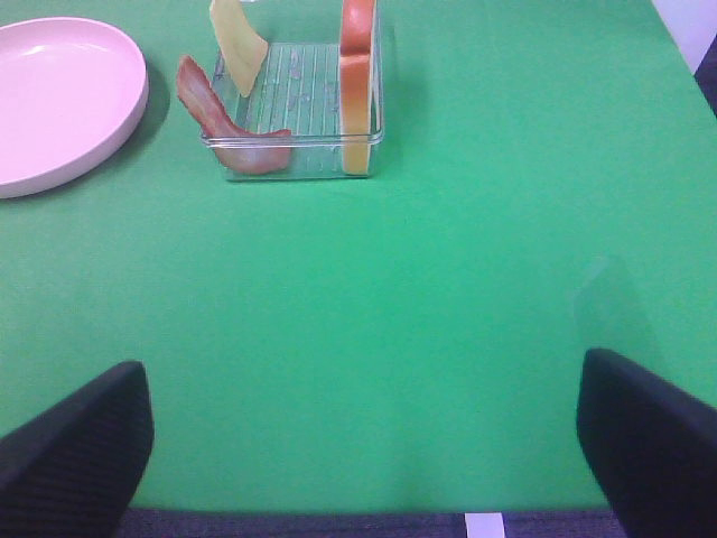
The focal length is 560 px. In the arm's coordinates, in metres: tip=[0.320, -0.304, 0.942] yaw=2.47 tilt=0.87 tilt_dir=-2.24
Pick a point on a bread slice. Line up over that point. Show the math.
Bread slice: at (356, 84)
Going straight down, the gripper lands at: (349, 496)
Error right in the image ≈ 0.005 m
Error up in the image ≈ 0.240 m
Image right, in the arm's axes = (cos(yaw), sin(yaw)) = (cos(2.47), sin(2.47)) = (-0.783, 0.622)
Image up, in the arm's axes = (-sin(yaw), cos(yaw)) = (-0.622, -0.783)
Move = error right × image right + error up × image up = 0.005 × (-0.783, 0.622) + 0.240 × (-0.622, -0.783) = (-0.153, -0.185) m
New position = tip + move = (0.320, -0.304) + (-0.153, -0.185) = (0.167, -0.489) m
Length of the move = √((-0.153)² + (-0.185)²) = 0.240 m
Lined up already (within 0.02 m)? 0.240 ≥ 0.02, so no
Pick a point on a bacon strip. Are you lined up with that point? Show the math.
Bacon strip: at (214, 112)
Going straight down, the gripper lands at: (349, 496)
Error right in the image ≈ -0.095 m
Error up in the image ≈ 0.249 m
Image right, in the arm's axes = (cos(yaw), sin(yaw)) = (cos(2.47), sin(2.47)) = (-0.783, 0.622)
Image up, in the arm's axes = (-sin(yaw), cos(yaw)) = (-0.622, -0.783)
Move = error right × image right + error up × image up = -0.095 × (-0.783, 0.622) + 0.249 × (-0.622, -0.783) = (-0.080, -0.254) m
New position = tip + move = (0.320, -0.304) + (-0.080, -0.254) = (0.240, -0.558) m
Length of the move = √((-0.080)² + (-0.254)²) = 0.266 m
Lined up (within 0.02 m)? 0.266 ≥ 0.02, so no
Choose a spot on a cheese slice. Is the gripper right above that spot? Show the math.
Cheese slice: at (238, 46)
Going straight down, the gripper lands at: (349, 496)
Error right in the image ≈ -0.093 m
Error up in the image ≈ 0.348 m
Image right, in the arm's axes = (cos(yaw), sin(yaw)) = (cos(2.47), sin(2.47)) = (-0.783, 0.622)
Image up, in the arm's axes = (-sin(yaw), cos(yaw)) = (-0.622, -0.783)
Move = error right × image right + error up × image up = -0.093 × (-0.783, 0.622) + 0.348 × (-0.622, -0.783) = (-0.144, -0.330) m
New position = tip + move = (0.320, -0.304) + (-0.144, -0.330) = (0.176, -0.634) m
Length of the move = √((-0.144)² + (-0.330)²) = 0.360 m
Lined up (within 0.02 m)? 0.360 ≥ 0.02, so no
